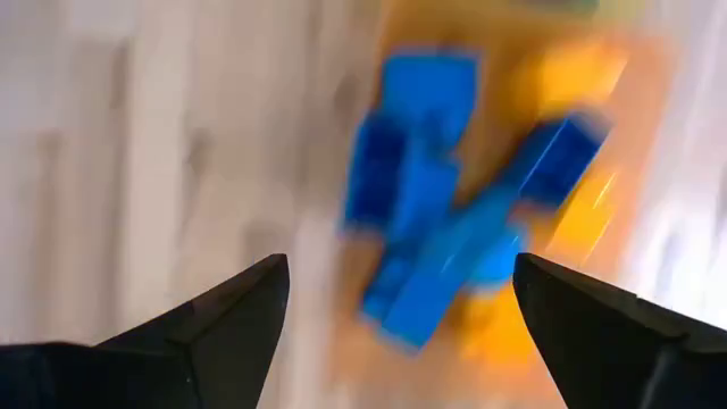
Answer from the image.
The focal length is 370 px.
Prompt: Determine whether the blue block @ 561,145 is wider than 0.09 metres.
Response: no

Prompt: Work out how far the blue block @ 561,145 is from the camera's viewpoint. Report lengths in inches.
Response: 9.5 inches

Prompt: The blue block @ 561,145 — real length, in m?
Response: 0.062 metres

